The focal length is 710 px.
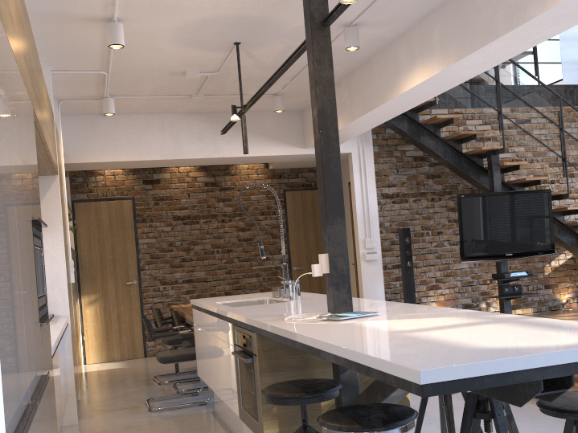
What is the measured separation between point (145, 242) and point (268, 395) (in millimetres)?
6780

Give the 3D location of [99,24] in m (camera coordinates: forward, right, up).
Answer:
(4.92, -1.28, 1.30)

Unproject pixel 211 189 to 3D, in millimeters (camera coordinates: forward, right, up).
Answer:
(9812, -1052, 371)

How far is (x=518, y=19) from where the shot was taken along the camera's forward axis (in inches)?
163

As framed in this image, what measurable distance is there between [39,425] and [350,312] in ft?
5.14

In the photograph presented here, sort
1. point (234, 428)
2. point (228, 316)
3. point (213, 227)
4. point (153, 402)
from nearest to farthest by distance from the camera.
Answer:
point (228, 316) < point (234, 428) < point (153, 402) < point (213, 227)

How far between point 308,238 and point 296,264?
16.4 inches

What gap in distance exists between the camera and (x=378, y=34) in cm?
561

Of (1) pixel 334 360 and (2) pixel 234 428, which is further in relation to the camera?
(2) pixel 234 428

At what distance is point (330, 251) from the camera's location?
345 centimetres

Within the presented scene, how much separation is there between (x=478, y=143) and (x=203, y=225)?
3784 millimetres

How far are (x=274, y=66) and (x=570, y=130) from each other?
3.89 metres

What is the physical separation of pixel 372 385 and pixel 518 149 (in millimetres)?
6824

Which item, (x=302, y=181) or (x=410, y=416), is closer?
(x=410, y=416)

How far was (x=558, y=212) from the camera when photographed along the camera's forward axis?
8.58 metres

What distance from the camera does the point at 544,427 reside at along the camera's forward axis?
4.36m

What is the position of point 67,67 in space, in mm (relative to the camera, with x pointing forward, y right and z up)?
(5882, -1791, 1206)

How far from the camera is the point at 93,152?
7.73 metres

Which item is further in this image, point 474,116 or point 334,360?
point 474,116

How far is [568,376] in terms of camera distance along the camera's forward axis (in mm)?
1871

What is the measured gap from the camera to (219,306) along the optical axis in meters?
4.69

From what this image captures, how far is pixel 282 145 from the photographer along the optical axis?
27.2 feet

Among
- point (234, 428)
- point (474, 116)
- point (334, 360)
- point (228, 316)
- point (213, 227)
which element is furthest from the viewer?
point (213, 227)
